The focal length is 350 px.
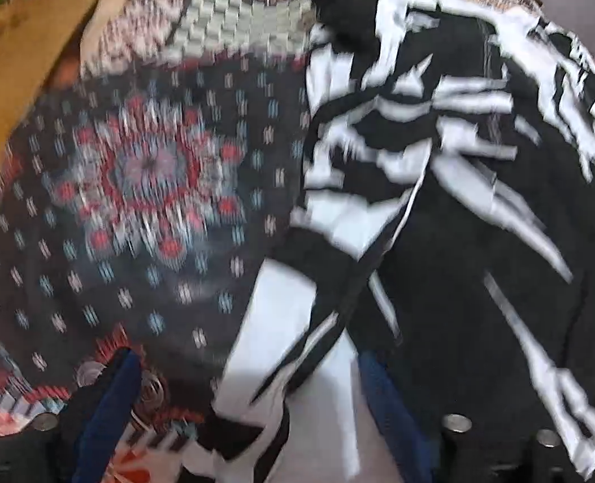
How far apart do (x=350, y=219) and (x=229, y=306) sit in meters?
0.064

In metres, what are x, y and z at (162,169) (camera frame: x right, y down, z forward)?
(-0.069, -0.038, 0.169)

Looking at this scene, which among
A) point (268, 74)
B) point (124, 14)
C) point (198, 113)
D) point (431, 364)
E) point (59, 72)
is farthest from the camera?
point (59, 72)

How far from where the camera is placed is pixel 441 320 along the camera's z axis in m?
0.124

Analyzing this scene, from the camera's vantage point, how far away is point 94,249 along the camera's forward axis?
148 mm

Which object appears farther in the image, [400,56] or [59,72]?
[59,72]

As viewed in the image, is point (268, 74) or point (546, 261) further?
point (268, 74)

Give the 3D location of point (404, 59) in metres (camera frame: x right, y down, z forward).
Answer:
(0.075, -0.122, 0.204)

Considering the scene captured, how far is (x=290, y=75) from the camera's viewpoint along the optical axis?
219mm

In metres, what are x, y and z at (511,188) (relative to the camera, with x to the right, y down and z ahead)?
(0.117, -0.030, 0.162)

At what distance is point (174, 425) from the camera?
0.123 metres

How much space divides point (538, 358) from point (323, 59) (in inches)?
8.19

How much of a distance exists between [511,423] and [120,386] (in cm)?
13.1

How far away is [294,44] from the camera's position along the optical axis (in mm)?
258

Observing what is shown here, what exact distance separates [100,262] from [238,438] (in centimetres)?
10.3

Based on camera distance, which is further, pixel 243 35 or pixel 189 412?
pixel 243 35

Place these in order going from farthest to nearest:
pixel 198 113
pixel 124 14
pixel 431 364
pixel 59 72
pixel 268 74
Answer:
pixel 59 72
pixel 124 14
pixel 268 74
pixel 198 113
pixel 431 364

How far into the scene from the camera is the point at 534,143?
17.3 centimetres

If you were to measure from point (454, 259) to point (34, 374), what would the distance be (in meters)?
0.201

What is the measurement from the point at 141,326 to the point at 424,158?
15.6cm

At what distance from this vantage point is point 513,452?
5.7 centimetres

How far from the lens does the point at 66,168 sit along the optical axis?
0.520 feet

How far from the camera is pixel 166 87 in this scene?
193 millimetres
